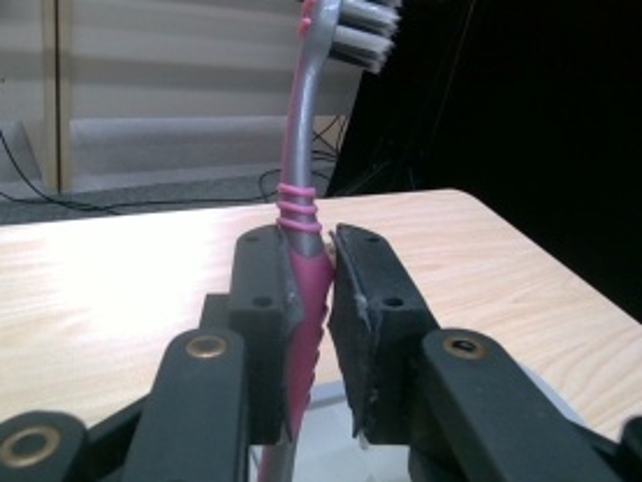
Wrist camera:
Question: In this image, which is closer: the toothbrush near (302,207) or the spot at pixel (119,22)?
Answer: the toothbrush near (302,207)

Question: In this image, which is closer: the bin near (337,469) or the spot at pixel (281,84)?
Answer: the bin near (337,469)

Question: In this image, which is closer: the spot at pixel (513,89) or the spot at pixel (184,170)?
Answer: the spot at pixel (513,89)

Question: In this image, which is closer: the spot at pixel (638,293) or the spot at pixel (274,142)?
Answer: the spot at pixel (638,293)

